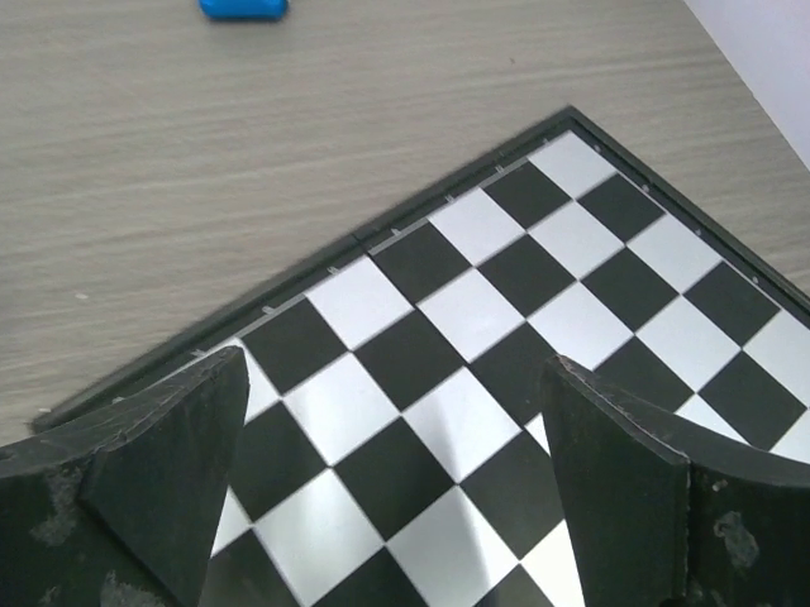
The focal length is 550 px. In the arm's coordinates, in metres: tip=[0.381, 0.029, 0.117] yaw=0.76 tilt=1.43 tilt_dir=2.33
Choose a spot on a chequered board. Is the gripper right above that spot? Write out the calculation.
Chequered board: pixel (394, 506)
Going straight down, the gripper lands at: (389, 453)
Error right in the image ≈ 0.002 m
Error up in the image ≈ -0.020 m
Image right, in the arm's axes = (cos(yaw), sin(yaw)) = (cos(0.76), sin(0.76)) = (0.725, 0.689)
Image up, in the arm's axes = (-sin(yaw), cos(yaw)) = (-0.689, 0.725)
Move = error right × image right + error up × image up = 0.002 × (0.725, 0.689) + (-0.020) × (-0.689, 0.725) = (0.015, -0.013) m
Target = tip + move = (0.381, 0.029) + (0.015, -0.013) = (0.396, 0.016) m
Length of the move = √(0.015² + (-0.013)²) = 0.01985 m
Lined up (within 0.02 m)? 0.01985 < 0.02, so yes
